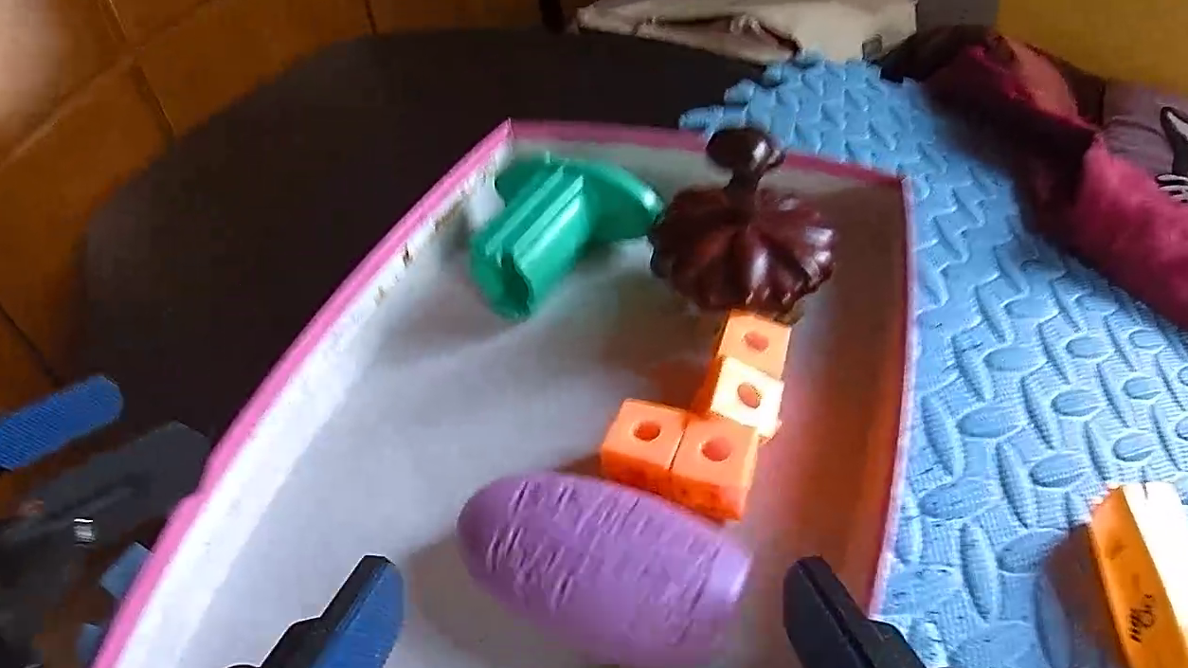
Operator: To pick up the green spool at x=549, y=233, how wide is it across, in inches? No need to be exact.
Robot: It's about 3 inches across.
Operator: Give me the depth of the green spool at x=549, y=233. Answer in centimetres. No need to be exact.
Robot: 20 centimetres, roughly.
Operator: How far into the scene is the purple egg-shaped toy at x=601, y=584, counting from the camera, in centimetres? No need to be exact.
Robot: About 12 centimetres.
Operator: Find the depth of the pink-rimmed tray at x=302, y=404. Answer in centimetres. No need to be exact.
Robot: That's 19 centimetres.
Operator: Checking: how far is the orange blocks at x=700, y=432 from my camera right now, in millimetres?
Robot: It's 152 millimetres away.
